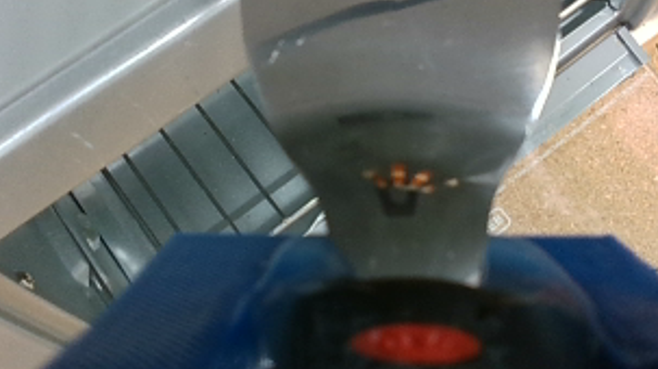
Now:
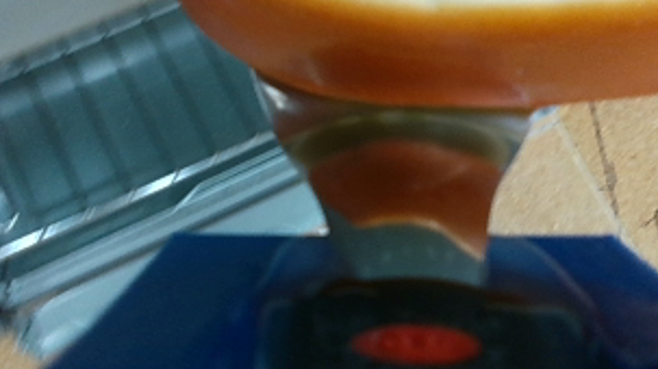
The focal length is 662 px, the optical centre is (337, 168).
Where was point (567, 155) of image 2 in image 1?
[653, 105]
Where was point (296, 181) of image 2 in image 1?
hidden
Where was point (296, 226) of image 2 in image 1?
hidden
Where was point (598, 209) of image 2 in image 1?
out of view
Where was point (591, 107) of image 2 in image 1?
out of view
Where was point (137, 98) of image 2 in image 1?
[266, 127]
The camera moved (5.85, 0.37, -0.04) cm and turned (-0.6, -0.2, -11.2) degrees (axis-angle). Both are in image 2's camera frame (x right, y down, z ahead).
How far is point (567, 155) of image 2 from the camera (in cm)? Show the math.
In image 1: (653, 105)
Lens distortion: small
With the camera's turn undone = (653, 105) rotated by (0.6, 0.2, 11.2) degrees = (663, 161)
Shift in x = 663 − 567 = 96 px
Pixels from centre = 663 − 337 = 326 px
Depth = (focal length × move right − pixels from centre × move ahead) ÷ shift = (662 × 5.85 − 326 × (-0.04)) ÷ 96 = (3872.7 − (-13.04)) ÷ 96 = 3885.74 ÷ 96 = 40.5 cm
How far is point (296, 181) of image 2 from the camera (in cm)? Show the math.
In image 1: hidden, so can't triangulate
Depth by eye ≈ 32.5 cm
